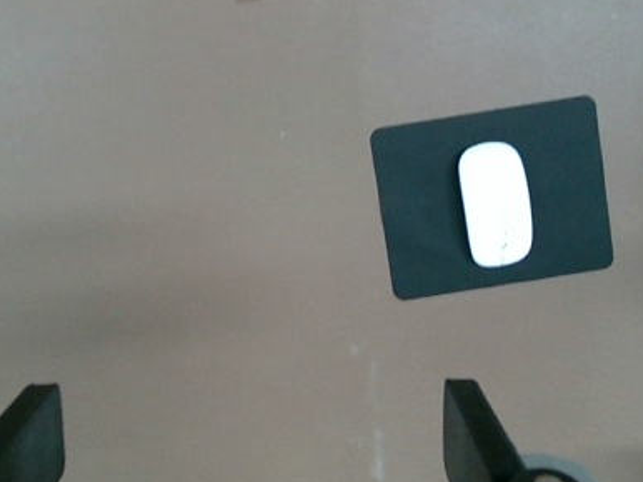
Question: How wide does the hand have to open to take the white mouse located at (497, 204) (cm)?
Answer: 6.1 cm

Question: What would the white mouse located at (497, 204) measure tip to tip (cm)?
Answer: 11.7 cm

